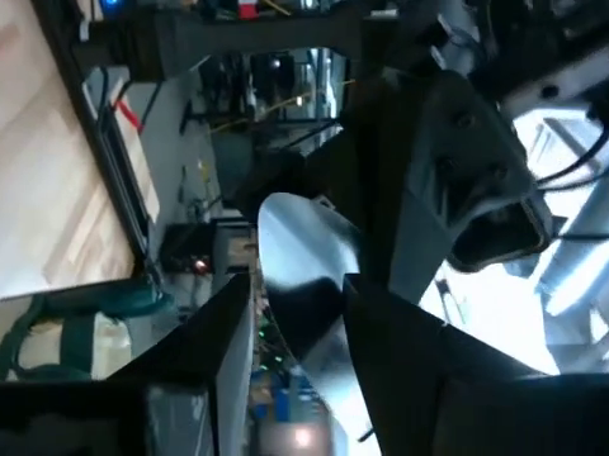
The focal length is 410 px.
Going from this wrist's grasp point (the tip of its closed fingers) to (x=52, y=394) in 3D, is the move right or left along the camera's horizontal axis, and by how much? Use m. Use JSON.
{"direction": "left", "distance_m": 0.021}

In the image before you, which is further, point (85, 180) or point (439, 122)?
point (85, 180)

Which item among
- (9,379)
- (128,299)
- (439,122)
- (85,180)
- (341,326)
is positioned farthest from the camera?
(85,180)

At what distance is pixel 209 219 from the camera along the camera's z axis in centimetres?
493.1

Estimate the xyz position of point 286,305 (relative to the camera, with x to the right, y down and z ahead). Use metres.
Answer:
(-0.005, 0.021, 0.109)

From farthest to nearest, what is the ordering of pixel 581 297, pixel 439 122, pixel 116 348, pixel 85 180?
1. pixel 581 297
2. pixel 85 180
3. pixel 116 348
4. pixel 439 122

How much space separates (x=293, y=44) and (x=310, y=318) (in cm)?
46.6

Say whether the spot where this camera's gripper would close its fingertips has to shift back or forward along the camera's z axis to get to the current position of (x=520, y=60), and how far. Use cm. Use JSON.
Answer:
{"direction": "forward", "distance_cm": 5.5}

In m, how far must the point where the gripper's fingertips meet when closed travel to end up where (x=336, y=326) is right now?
0.013

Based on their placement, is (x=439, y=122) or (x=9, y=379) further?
(x=9, y=379)

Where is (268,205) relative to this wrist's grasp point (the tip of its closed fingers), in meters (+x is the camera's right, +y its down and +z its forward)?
(-0.010, -0.024, 0.002)

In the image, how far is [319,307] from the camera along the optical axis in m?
0.113

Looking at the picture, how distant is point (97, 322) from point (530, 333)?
3346 millimetres

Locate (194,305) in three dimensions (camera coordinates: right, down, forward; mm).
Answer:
(-1033, 730, 3793)

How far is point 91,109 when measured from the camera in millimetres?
509

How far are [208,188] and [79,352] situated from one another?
542.1 centimetres

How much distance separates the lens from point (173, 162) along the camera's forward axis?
404.9cm

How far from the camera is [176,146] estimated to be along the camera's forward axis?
4.166 m

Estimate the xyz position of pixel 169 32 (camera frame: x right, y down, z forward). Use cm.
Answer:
(-15.4, -22.3, 45.4)

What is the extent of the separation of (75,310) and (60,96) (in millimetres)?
330

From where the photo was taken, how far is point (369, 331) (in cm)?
8.9

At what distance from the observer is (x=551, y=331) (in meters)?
3.046

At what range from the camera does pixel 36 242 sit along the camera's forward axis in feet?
1.356

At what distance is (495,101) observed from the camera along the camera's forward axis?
162 mm

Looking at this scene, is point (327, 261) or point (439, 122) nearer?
point (327, 261)

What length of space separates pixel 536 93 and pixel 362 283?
0.114m

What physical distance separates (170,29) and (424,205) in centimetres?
42.6
